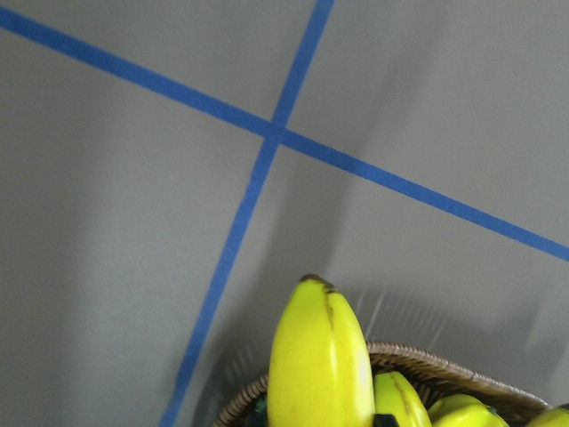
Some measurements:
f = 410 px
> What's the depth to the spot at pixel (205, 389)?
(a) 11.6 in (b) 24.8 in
(a)
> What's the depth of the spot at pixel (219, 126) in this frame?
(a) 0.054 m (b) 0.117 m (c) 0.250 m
(c)
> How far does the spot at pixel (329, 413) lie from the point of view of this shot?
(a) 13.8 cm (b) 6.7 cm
(a)
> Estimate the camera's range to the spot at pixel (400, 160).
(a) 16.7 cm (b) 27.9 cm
(b)
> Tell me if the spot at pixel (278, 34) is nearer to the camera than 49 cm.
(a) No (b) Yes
(b)
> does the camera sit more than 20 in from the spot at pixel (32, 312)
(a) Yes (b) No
(b)
